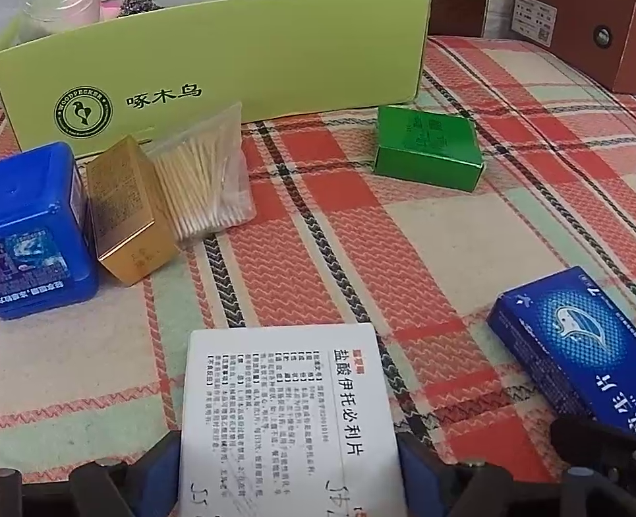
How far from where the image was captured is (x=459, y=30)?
514 mm

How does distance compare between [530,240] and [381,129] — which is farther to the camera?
[381,129]

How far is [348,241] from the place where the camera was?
0.786 ft

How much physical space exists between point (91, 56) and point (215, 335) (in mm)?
192

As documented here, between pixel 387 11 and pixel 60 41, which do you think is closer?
pixel 60 41

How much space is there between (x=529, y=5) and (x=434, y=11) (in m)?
0.127

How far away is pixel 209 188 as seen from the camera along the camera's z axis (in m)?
0.237

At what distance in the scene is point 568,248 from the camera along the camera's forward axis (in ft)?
0.821

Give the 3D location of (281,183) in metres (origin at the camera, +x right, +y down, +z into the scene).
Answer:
(-0.020, -0.042, 0.271)

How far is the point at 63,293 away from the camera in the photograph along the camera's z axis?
0.196 metres

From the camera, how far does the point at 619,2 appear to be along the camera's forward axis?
14.64 inches

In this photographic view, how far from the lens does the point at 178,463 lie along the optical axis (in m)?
0.129

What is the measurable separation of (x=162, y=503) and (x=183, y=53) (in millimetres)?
248

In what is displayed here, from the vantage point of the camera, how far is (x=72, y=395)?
0.169 metres

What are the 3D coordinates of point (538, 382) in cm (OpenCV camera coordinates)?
(8.9, 4.7, 17.8)

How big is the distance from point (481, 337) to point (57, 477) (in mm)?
178

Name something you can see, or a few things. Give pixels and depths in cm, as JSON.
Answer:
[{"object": "counter", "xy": [594, 219], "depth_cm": 27.2}, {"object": "white medicine box", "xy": [290, 436], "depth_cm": 13.7}, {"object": "green organizer box", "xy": [231, 54], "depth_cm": 28.0}]

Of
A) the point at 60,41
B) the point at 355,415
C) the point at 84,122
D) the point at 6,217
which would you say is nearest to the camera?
the point at 355,415
